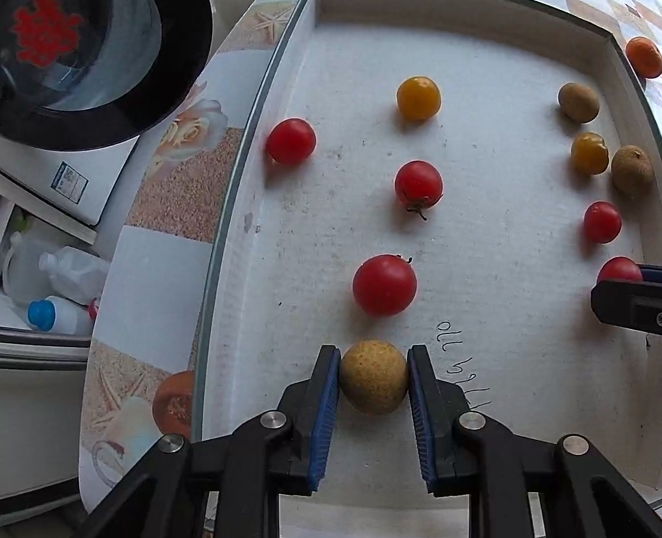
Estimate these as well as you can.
Operator: Estimate the real-world distance between the spot at pixel (270, 186) and the spot at pixel (119, 400).
Robot: 12.9 cm
Operator: How far does the spot at pixel (119, 400) lie from the point of view of this shot?
Robot: 13.7 cm
Operator: Determine whether the spot at pixel (579, 513) is positioned at a distance of less than 2 cm from the camera. (Y/N)
Robot: N
Operator: the depth at the spot at pixel (301, 307)?
Robot: 13.7 cm
Operator: Not the pixel distance, the real one: how far is the spot at pixel (595, 264) from the spot at pixel (301, 307)?
Robot: 14.0 cm
Operator: What's the z-distance of the spot at pixel (166, 42) from the camera?
Robot: 41.0 cm
Operator: What is the Euclidean distance between the spot at pixel (314, 54) and the spot at pixel (579, 513)?
Robot: 22.7 cm
Operator: Range to the spot at pixel (314, 54)?
Robot: 17.3 cm
